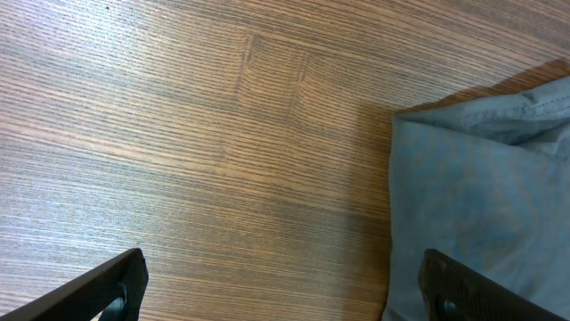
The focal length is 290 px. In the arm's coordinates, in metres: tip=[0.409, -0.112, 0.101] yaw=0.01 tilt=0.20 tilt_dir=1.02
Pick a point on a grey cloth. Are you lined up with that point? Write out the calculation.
Grey cloth: at (479, 165)
Going straight down, the gripper lands at: (267, 164)
Offset right in the image ≈ 0.162 m
Offset up in the image ≈ -0.005 m
Image right, in the arm's axes = (cos(yaw), sin(yaw)) = (cos(0.01), sin(0.01)) = (1.000, 0.010)
Image up, in the arm's axes = (-sin(yaw), cos(yaw)) = (-0.010, 1.000)
Move = offset right × image right + offset up × image up = 0.162 × (1.000, 0.010) + (-0.005) × (-0.010, 1.000) = (0.162, -0.003) m
Target = tip + move = (0.409, -0.112) + (0.162, -0.003) = (0.571, -0.115) m
Distance to move = √(0.162² + (-0.003)²) = 0.162 m
Lined up (within 0.02 m)? 0.162 ≥ 0.02, so no
